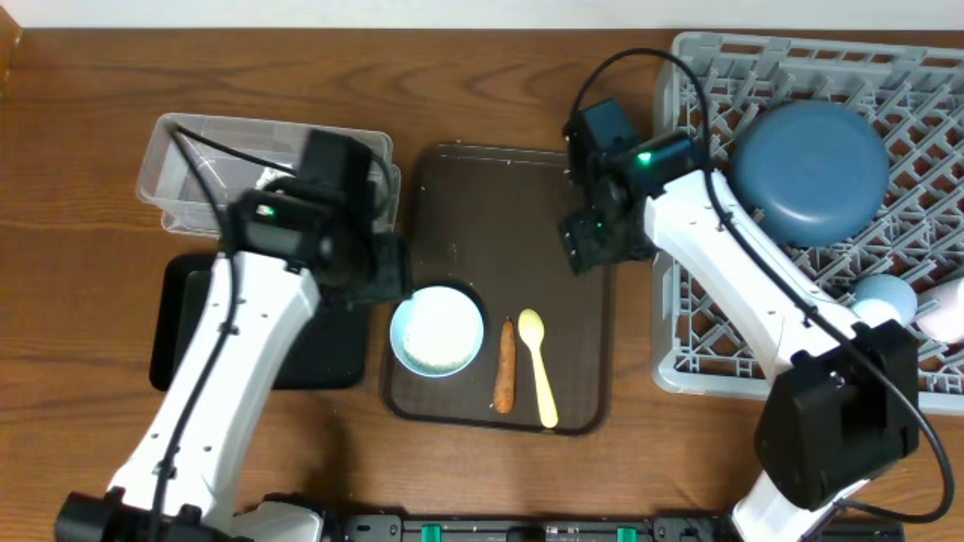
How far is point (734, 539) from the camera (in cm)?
70.3
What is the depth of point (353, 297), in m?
0.670
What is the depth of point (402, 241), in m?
0.699
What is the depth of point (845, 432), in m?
0.471
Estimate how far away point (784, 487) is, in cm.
50.1
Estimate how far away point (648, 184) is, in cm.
55.5
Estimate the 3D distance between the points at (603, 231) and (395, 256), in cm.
21.3
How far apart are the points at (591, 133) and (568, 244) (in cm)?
15.6
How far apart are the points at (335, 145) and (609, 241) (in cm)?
30.0
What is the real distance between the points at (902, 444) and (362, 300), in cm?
46.2
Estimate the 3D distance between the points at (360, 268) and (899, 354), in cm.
42.7
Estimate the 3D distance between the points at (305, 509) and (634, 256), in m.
0.431
